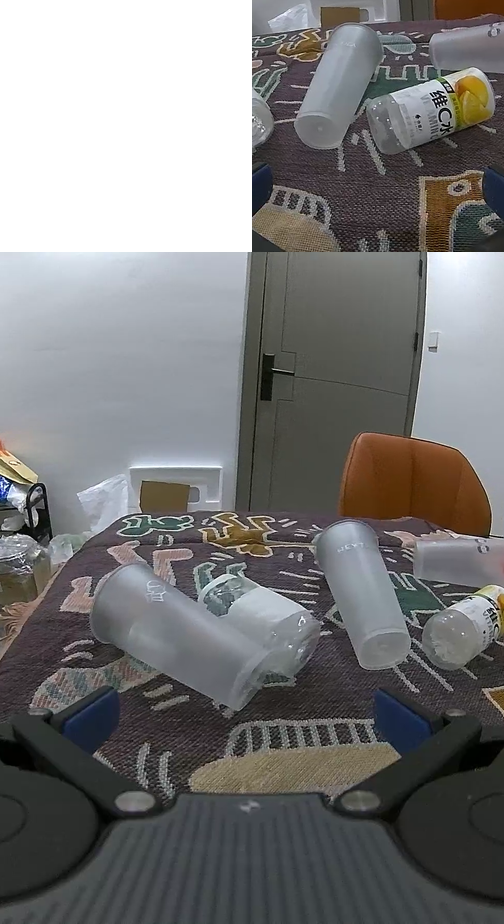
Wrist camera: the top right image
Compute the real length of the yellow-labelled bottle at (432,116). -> approx. 13.5 cm
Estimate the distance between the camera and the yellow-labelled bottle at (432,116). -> approx. 32.1 cm
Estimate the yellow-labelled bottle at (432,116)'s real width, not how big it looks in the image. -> approx. 5.9 cm
